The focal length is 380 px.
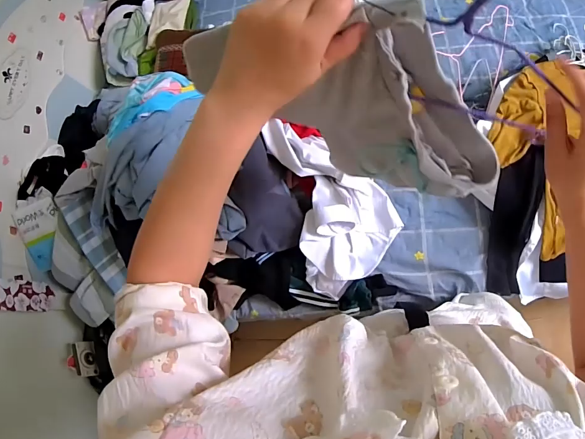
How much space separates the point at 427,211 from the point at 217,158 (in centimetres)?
74.9

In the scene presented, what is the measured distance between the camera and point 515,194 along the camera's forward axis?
2.557ft

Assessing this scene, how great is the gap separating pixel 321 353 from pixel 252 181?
71.1 cm

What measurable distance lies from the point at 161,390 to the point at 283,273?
0.76 meters

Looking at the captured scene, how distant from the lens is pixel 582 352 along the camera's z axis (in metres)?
0.31

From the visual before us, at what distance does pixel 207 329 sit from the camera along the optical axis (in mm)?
317

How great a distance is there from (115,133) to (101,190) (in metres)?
0.16

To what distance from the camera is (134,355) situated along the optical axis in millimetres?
288

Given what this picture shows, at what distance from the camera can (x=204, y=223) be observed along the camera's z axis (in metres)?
0.35

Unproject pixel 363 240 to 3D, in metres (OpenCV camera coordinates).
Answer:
(0.181, 0.055, 0.974)

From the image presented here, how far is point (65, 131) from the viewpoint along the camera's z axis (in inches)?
53.04

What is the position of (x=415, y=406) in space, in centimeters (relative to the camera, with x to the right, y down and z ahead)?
(8.7, 14.6, 25.9)

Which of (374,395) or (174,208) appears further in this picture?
(174,208)

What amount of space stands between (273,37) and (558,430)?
316mm

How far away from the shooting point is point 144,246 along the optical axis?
13.80 inches

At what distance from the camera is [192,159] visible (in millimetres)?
311

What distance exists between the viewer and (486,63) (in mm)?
927

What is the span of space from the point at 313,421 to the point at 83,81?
166.1cm

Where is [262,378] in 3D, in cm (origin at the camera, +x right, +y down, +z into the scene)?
(-2.9, 12.5, 28.8)
